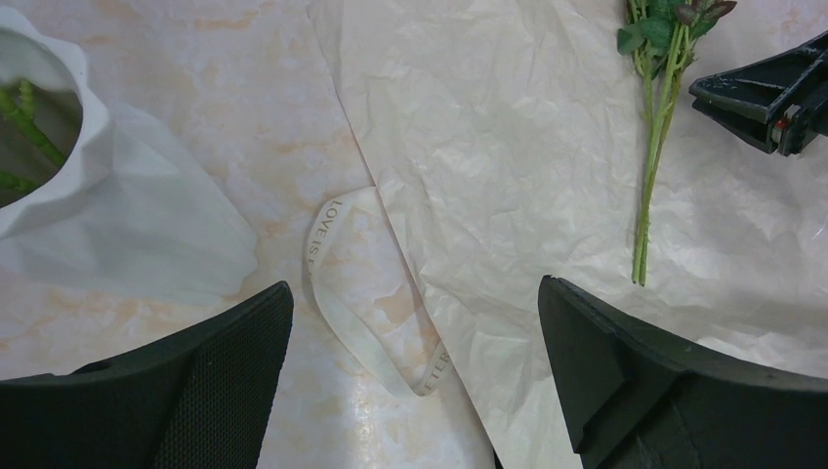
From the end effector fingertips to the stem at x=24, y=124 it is 145 millimetres.
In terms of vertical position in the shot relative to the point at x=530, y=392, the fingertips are further up.
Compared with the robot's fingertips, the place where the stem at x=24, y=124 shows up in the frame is higher.
